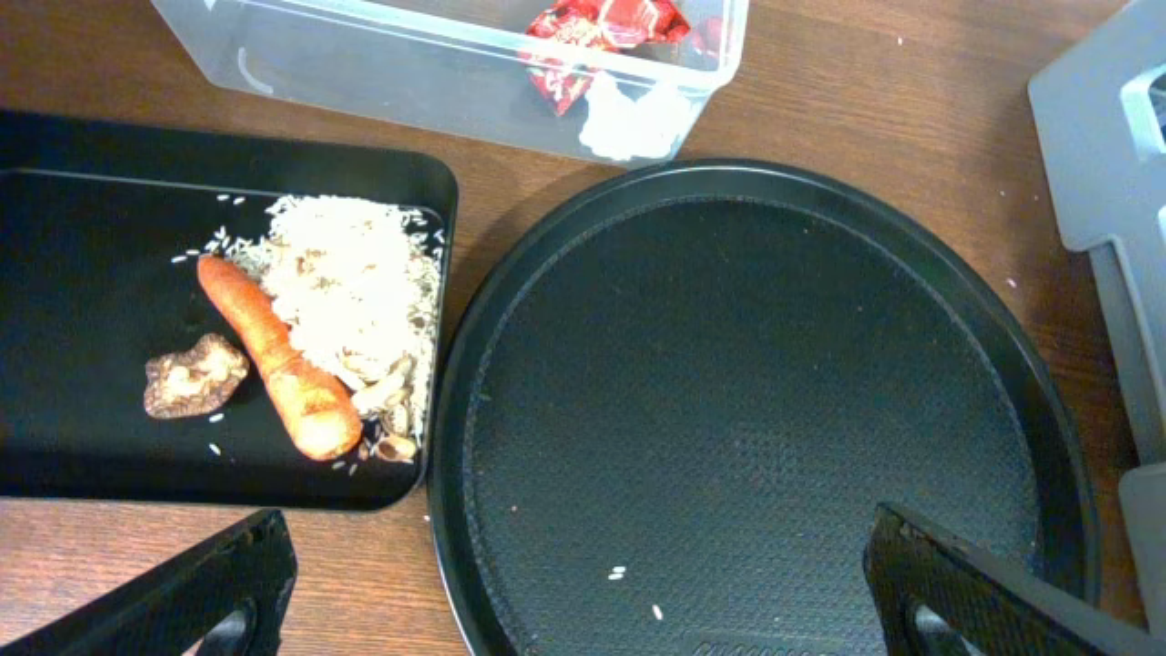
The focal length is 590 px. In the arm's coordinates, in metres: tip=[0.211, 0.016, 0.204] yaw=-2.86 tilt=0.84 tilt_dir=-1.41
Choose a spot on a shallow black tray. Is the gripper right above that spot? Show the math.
Shallow black tray: at (110, 237)
Where the gripper would land: (521, 552)
Error right in the image ≈ -0.224 m
Error up in the image ≈ 0.152 m
Image right, in the arm's axes = (cos(yaw), sin(yaw)) = (cos(-2.86), sin(-2.86)) = (-0.961, -0.278)
Image up, in the arm's axes = (-sin(yaw), cos(yaw)) = (0.278, -0.961)
Move = error right · image right + error up · image up = -0.224 · (-0.961, -0.278) + 0.152 · (0.278, -0.961) = (0.258, -0.084) m
Goal = tip + move = (0.211, 0.016) + (0.258, -0.084) = (0.469, -0.068) m
Distance to move = √(0.258² + (-0.084)²) = 0.271 m
Lined up (within 0.02 m)? 0.271 ≥ 0.02, so no
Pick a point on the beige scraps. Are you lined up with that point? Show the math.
Beige scraps: at (356, 301)
Where the gripper would land: (521, 552)
Error right in the image ≈ -0.089 m
Error up in the image ≈ 0.117 m
Image right, in the arm's axes = (cos(yaw), sin(yaw)) = (cos(-2.86), sin(-2.86)) = (-0.961, -0.278)
Image up, in the arm's axes = (-sin(yaw), cos(yaw)) = (0.278, -0.961)
Move = error right · image right + error up · image up = -0.089 · (-0.961, -0.278) + 0.117 · (0.278, -0.961) = (0.118, -0.088) m
Goal = tip + move = (0.211, 0.016) + (0.118, -0.088) = (0.329, -0.072) m
Distance to move = √(0.118² + (-0.088)²) = 0.147 m
Lined up (within 0.02 m)? 0.147 ≥ 0.02, so no
